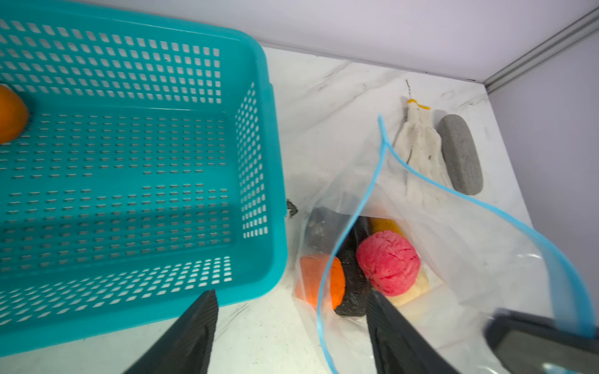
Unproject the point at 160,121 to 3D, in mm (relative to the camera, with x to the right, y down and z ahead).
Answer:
(-183, -81, 289)

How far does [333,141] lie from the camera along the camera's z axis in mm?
370

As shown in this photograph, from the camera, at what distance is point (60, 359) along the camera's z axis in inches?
8.22

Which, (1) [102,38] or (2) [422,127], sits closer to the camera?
(1) [102,38]

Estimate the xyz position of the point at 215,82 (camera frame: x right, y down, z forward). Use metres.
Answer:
(-0.103, -0.125, 0.275)

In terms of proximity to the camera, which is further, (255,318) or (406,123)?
(406,123)

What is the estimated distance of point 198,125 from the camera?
0.30 meters

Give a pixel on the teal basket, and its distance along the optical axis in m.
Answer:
(275, 181), 0.210 m

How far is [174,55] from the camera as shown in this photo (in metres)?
0.24

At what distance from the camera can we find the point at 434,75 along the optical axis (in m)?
0.54

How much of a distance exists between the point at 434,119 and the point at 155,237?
55.5cm

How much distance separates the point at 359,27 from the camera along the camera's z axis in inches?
15.62

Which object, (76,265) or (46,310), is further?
(76,265)

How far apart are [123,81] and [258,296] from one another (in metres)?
0.28

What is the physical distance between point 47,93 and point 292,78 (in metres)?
0.32

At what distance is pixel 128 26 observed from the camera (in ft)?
0.68

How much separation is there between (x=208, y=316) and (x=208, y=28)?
0.851ft

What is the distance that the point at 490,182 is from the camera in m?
0.47
